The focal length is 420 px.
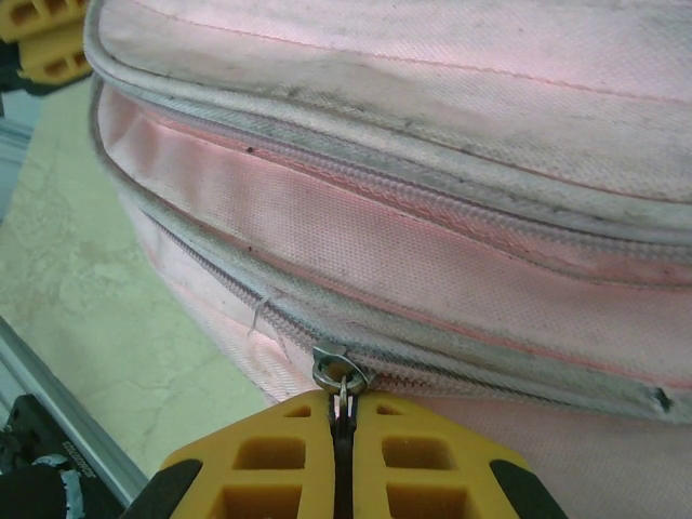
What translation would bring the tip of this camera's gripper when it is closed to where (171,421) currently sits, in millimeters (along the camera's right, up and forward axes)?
(-128, -81, 207)

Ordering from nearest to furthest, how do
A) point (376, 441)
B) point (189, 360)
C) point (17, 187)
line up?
point (376, 441) < point (189, 360) < point (17, 187)

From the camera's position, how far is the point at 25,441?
0.363 meters

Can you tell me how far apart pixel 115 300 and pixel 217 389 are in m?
0.133

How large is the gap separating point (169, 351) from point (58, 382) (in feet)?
0.479

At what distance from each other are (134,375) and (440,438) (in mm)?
318

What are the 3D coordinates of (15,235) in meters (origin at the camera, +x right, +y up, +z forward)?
(-0.346, 0.024, 0.435)

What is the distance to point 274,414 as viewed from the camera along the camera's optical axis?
0.078m

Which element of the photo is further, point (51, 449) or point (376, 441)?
point (51, 449)

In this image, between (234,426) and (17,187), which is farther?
(17,187)

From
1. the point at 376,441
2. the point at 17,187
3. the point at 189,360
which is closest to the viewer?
the point at 376,441

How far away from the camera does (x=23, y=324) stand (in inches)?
16.14

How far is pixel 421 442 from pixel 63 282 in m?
0.415

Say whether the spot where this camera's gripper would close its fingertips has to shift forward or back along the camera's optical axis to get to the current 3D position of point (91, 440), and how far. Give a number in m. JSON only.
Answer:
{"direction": "forward", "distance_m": 0.247}

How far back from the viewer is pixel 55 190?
407mm

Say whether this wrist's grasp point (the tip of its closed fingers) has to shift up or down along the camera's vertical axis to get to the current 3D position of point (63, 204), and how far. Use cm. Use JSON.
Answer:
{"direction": "up", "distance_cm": 8.7}

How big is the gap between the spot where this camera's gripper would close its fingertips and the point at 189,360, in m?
0.237

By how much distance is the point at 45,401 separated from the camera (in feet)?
1.225

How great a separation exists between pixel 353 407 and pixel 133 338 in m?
0.302

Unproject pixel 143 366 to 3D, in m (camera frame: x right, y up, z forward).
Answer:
(-0.157, -0.082, 0.321)

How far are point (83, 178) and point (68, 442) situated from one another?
0.231 m

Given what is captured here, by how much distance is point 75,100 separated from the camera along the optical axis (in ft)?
1.336

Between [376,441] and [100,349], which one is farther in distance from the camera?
[100,349]

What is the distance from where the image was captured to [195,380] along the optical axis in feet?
0.965

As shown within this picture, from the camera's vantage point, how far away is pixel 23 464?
35.0 centimetres

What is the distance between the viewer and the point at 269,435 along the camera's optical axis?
72mm

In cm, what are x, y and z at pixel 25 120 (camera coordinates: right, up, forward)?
(-34.5, 14.7, 44.7)
